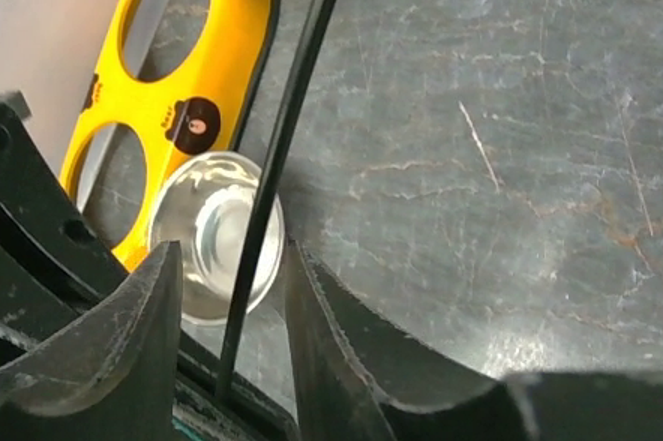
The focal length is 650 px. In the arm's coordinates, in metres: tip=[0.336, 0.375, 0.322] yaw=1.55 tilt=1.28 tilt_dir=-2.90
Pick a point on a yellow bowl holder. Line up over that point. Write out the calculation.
Yellow bowl holder: at (186, 125)
Spot straight below the gripper: (580, 325)
Offset right in the image ≈ -0.278 m
Offset up in the image ≈ 0.183 m
Image right, in the arm's axes = (cos(yaw), sin(yaw)) = (cos(1.55), sin(1.55)) = (0.021, 1.000)
Image up, in the arm's axes = (-sin(yaw), cos(yaw)) = (-1.000, 0.021)
Move = offset right * image right + offset up * image up = -0.278 * (0.021, 1.000) + 0.183 * (-1.000, 0.021) = (-0.189, -0.274) m
Goal = tip + move = (0.336, 0.375) + (-0.189, -0.274) = (0.147, 0.101) m
Length of the move = sqrt((-0.189)^2 + (-0.274)^2) = 0.333 m
Lined up already (within 0.02 m)? 0.333 >= 0.02, so no
